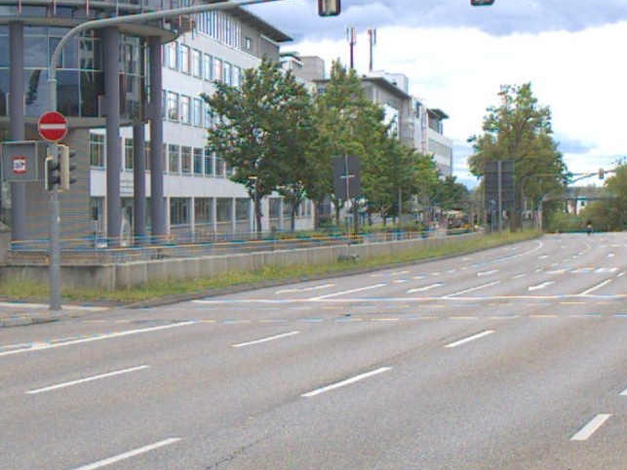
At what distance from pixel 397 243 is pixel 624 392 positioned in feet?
181

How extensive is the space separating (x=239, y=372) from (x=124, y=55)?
2139 inches

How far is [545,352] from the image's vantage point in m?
19.5

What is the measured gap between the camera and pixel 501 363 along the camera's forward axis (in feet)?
60.1

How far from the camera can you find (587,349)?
20.1 m

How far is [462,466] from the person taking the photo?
1056cm

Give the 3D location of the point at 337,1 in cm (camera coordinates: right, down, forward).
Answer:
(46, -431, 3051)

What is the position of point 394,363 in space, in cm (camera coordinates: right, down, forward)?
(93, 142, 1841)

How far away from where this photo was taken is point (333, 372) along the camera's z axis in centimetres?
1741

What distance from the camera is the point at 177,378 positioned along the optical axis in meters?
17.4

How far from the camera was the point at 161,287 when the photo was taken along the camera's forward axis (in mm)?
38487

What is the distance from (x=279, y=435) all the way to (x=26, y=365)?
865 cm

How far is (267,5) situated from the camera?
101 feet

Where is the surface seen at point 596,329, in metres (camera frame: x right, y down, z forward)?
(4.21, 1.33, 23.73)

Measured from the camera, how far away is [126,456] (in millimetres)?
11320
